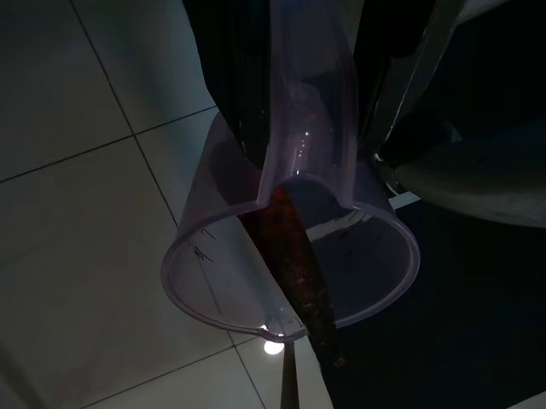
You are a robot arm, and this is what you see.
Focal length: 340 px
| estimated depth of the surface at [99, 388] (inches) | 36.6 |
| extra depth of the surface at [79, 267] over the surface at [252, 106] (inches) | 30.2 |
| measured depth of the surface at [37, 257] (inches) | 32.4 |
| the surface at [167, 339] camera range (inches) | 36.5 |
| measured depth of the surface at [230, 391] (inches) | 40.3 |
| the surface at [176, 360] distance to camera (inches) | 37.5 |
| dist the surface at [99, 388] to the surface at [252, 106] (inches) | 43.7 |
